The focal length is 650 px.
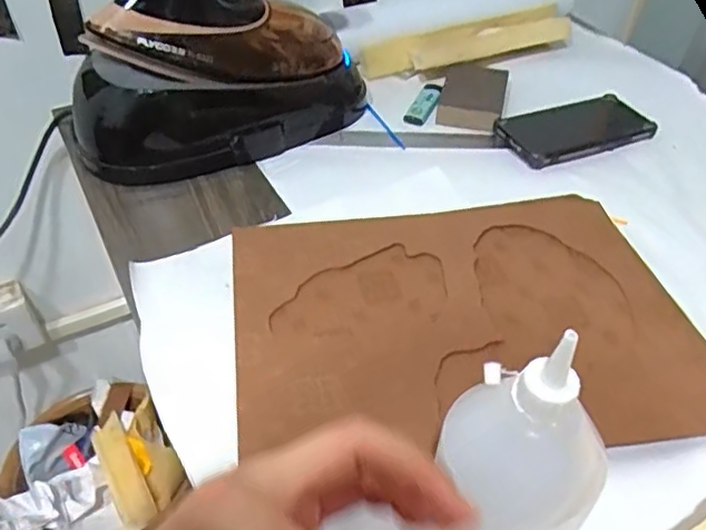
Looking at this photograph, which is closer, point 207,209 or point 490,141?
point 207,209

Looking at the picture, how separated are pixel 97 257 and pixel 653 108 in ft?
2.421

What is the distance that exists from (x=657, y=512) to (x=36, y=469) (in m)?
0.832

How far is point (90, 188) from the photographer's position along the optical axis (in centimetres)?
62.8

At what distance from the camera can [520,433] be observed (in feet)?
0.970

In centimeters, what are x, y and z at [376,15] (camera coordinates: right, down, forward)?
(3.0, -31.4, 82.1)

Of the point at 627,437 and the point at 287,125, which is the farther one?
the point at 287,125

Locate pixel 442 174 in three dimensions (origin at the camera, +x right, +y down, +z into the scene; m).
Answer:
(0.088, -0.090, 0.646)

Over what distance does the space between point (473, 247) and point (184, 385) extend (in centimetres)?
26.5

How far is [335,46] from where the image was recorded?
2.219 feet

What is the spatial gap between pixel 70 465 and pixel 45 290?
26.3 centimetres

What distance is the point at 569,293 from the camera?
52.7 cm

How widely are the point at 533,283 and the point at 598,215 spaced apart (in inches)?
4.53

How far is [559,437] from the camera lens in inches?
11.43

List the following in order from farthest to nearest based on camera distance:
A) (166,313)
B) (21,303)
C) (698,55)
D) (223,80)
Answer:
(698,55) → (21,303) → (223,80) → (166,313)

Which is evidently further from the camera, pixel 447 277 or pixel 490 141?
pixel 490 141

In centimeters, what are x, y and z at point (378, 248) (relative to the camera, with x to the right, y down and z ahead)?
(2.1, -1.4, 55.4)

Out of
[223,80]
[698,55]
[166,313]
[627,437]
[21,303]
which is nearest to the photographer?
[627,437]

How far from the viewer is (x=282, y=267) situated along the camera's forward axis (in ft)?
1.768

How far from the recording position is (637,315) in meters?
0.517

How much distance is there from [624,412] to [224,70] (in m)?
0.453

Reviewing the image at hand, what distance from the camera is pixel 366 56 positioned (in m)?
0.747

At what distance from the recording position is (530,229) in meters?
0.585
